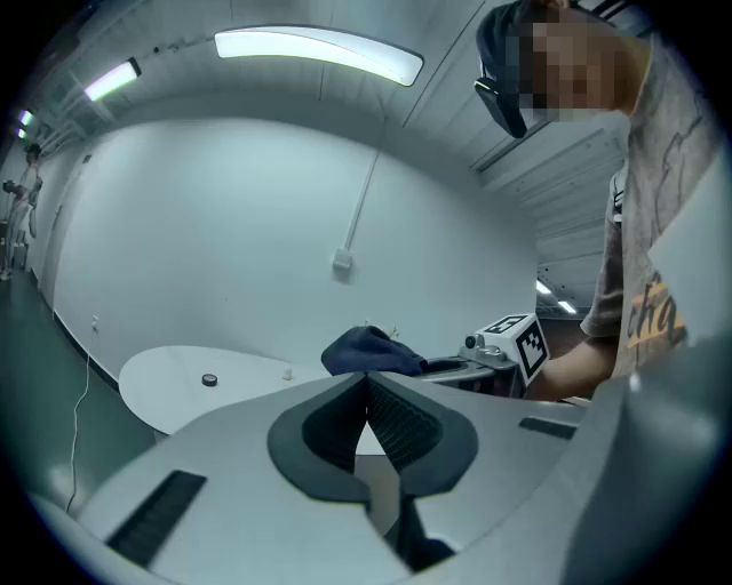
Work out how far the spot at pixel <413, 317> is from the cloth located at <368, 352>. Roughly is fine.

Approximately 84 cm

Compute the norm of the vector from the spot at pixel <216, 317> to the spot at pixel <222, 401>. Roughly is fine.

Approximately 53 cm

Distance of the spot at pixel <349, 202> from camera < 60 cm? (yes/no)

No

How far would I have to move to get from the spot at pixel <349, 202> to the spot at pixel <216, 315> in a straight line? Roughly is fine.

Approximately 94 cm

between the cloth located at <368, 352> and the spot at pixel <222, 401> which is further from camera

The spot at pixel <222, 401>

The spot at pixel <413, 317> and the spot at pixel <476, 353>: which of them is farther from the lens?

The spot at pixel <413, 317>

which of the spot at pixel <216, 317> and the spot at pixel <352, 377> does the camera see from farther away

The spot at pixel <216, 317>

